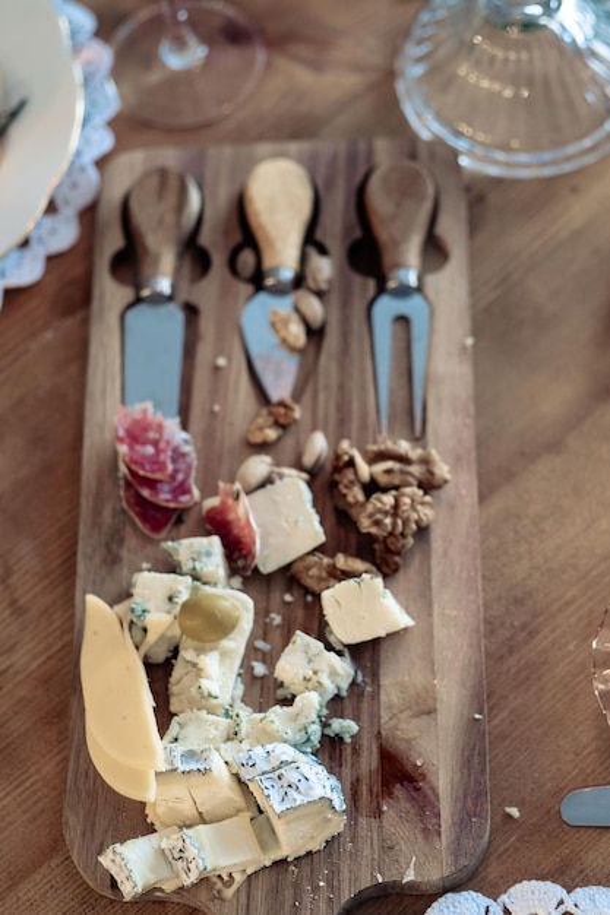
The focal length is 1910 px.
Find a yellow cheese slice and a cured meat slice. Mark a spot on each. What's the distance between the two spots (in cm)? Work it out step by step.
Yellow cheese slice: pixel (117, 692), depth ~ 82.0 cm
Cured meat slice: pixel (233, 525), depth ~ 85.0 cm
Offset in the image plane ~ 8.6 cm
Depth offset = 85.0 - 82.0 = 3.0 cm
Total distance = sqrt(offset in the image plane**2 + depth offset**2) = sqrt(8.6**2 + 3.0**2) = 9.1 cm
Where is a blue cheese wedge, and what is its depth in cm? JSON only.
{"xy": [211, 664], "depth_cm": 81.5}
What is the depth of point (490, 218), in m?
0.946
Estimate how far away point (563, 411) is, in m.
0.895
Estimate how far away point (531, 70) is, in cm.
96.7
